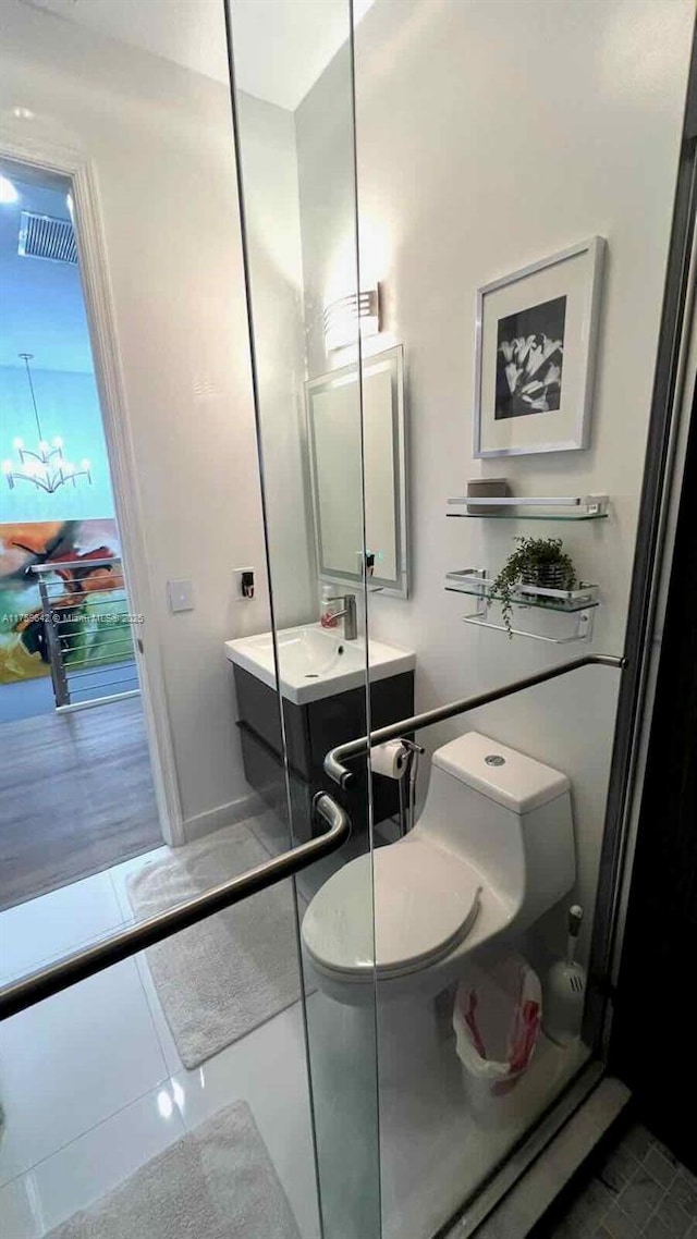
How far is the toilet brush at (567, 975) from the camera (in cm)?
132.4
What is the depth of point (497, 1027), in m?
1.283
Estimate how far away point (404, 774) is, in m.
1.492
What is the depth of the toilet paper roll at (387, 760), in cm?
148.8
